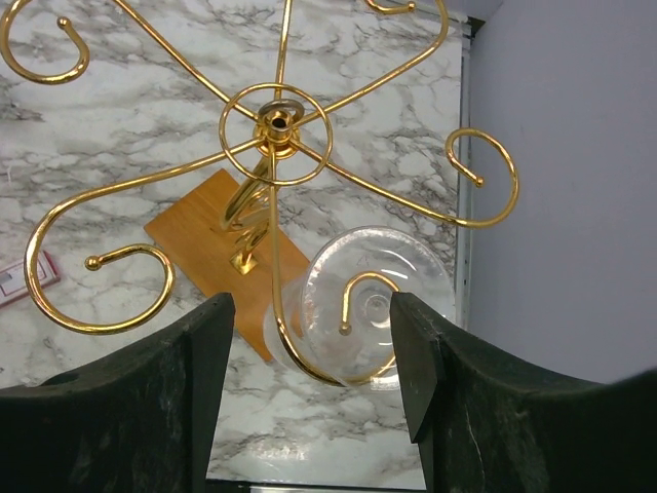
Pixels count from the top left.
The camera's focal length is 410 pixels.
(1) What's the z-distance of the point at (117, 71) from the camera, in inches? Answer in a sentence.
Solution: From the viewpoint of this photo, the point at (117, 71) is 20.2 inches away.
(2) Compute the norm of the vector from the point at (562, 96) to the point at (117, 71). [inches] Answer in a sentence.
Solution: The point at (562, 96) and the point at (117, 71) sit about 22.2 inches from each other.
(3) Which object lies further away from the lens, the point at (171, 285) or the point at (562, 96)? Answer in a sentence.
Solution: Out of the point at (171, 285) and the point at (562, 96), the one further from the camera is the point at (562, 96).
(4) Say whether the point at (457, 470) sits closer to the lens than the point at (195, 334) does.
Solution: Yes
(5) what depth is the point at (231, 174) at
[inches] Tell me briefly.
Solution: The point at (231, 174) is at a depth of 20.5 inches.
